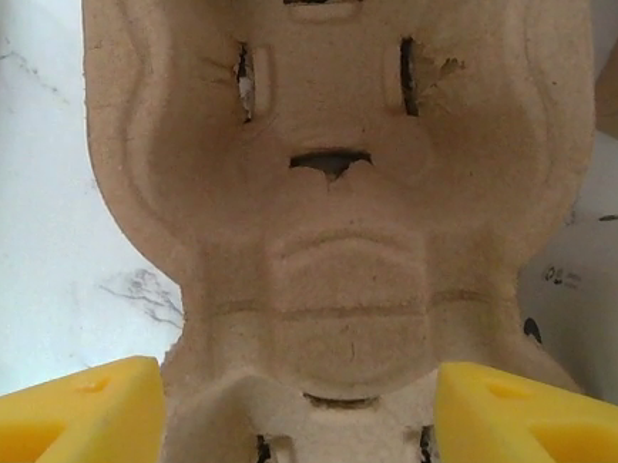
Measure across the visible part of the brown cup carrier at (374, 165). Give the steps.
Physical span ≈ 10.0 cm
Opposite edges: (93, 165), (585, 165)
Span in the image = 585 - 93 = 492 px
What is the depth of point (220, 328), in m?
0.12
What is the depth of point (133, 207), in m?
0.11
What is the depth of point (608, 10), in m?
0.20
